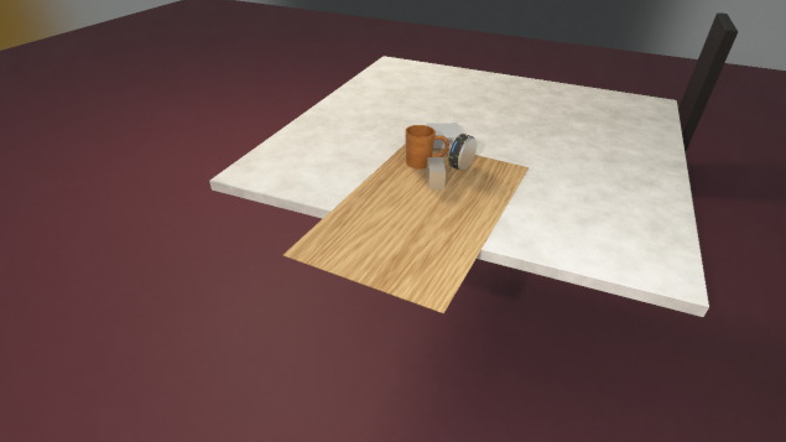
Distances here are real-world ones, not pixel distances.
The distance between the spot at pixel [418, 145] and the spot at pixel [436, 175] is 102 millimetres.
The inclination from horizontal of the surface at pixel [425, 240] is 0 deg.
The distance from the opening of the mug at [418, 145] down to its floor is 82 millimetres.
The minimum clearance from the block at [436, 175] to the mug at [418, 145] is 20 millimetres.
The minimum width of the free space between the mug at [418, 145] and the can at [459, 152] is 18 millimetres.
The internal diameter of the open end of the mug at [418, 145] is 66 millimetres.
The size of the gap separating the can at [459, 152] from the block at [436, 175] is 16 millimetres.
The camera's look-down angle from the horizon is 34 deg.
